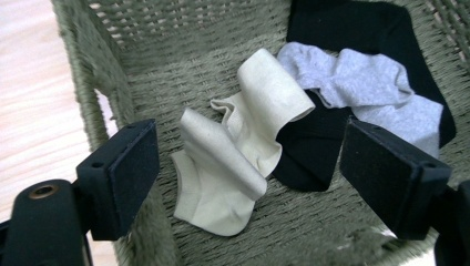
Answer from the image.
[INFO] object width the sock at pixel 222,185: 9.3 cm
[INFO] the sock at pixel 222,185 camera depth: 23.3 cm
